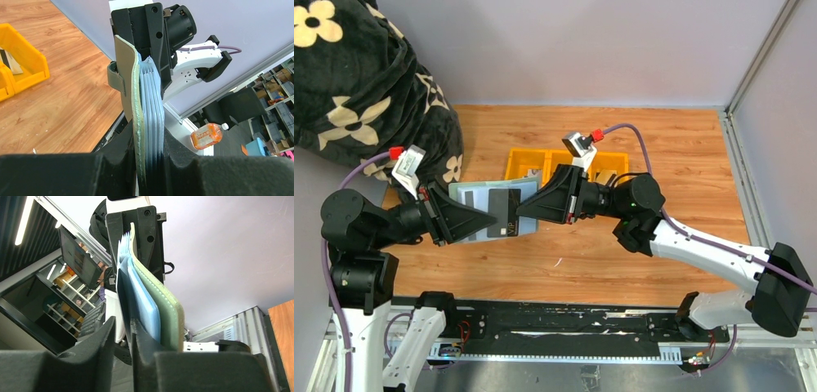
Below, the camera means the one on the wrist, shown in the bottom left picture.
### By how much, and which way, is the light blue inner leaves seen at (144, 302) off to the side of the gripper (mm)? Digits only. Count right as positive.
14

